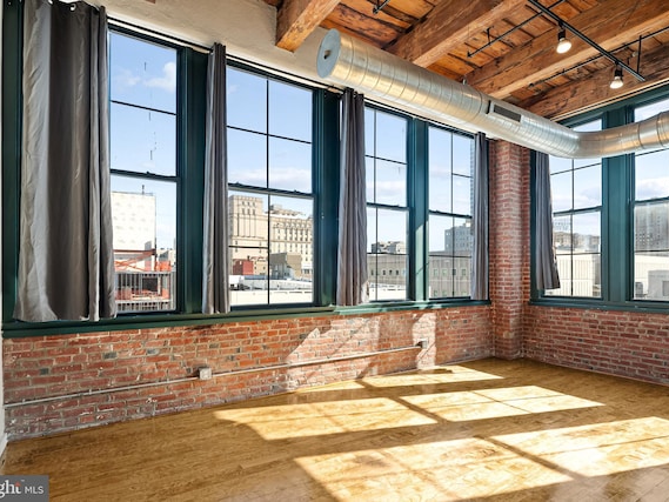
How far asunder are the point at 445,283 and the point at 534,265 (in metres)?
1.40

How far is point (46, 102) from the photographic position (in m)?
3.15

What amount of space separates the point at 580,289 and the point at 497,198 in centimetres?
171

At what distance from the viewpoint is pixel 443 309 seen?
5.68 m

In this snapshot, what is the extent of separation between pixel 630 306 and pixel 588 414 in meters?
2.08

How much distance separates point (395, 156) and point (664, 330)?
3794mm

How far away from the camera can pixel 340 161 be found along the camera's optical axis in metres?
4.67

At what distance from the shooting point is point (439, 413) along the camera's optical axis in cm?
377

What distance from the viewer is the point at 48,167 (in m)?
3.17

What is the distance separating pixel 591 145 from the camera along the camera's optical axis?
485 centimetres

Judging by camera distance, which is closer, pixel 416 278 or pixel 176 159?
pixel 176 159

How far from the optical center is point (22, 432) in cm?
314

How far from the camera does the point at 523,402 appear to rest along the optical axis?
4.06 meters

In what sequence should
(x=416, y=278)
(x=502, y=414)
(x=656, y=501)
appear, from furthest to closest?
(x=416, y=278) > (x=502, y=414) > (x=656, y=501)

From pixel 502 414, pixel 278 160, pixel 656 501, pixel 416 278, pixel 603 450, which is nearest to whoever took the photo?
pixel 656 501

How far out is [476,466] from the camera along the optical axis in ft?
9.14

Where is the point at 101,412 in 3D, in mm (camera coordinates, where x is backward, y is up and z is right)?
(-3428, -1307, -1887)

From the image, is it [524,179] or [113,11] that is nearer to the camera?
[113,11]

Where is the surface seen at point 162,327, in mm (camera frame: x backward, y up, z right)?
(-3689, -669, -1502)

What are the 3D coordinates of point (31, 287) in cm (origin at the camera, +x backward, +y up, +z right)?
(-309, -27, -221)

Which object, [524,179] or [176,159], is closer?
[176,159]

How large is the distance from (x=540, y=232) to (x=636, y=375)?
2.12 meters

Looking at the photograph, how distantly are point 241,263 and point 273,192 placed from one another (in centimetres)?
82
